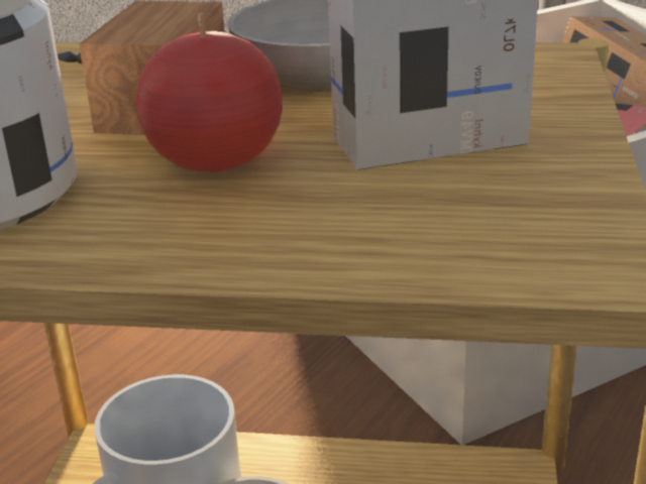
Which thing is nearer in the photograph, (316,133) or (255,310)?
(255,310)

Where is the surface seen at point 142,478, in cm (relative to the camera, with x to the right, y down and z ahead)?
(-10.8, 14.2, 58.4)

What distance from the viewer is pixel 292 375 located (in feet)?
2.769

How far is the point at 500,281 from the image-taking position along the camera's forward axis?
0.345 m

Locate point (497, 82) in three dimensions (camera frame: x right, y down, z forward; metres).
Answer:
(0.077, -0.070, 0.428)

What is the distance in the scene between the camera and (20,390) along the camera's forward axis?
84.1 centimetres

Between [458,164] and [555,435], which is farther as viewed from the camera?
[555,435]

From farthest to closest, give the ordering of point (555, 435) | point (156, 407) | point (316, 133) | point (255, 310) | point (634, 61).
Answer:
point (634, 61) > point (555, 435) > point (156, 407) > point (316, 133) > point (255, 310)

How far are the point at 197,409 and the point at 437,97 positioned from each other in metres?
0.327

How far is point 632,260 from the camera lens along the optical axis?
0.354 meters

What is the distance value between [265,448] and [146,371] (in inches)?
6.59

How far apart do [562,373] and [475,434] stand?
107 millimetres

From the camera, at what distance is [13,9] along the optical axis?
1.208 feet

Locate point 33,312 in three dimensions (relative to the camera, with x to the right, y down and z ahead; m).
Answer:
(-0.107, 0.026, 0.358)

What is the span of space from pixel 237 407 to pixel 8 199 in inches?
17.85

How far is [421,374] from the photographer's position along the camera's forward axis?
781 millimetres

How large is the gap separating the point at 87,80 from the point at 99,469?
363 mm

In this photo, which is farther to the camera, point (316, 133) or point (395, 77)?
point (316, 133)

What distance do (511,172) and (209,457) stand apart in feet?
0.913

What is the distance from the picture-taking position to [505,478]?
0.702 metres

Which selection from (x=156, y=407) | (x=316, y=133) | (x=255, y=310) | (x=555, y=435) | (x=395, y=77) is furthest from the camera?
(x=555, y=435)

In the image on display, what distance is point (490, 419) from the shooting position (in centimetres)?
75.8

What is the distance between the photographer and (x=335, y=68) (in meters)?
0.438
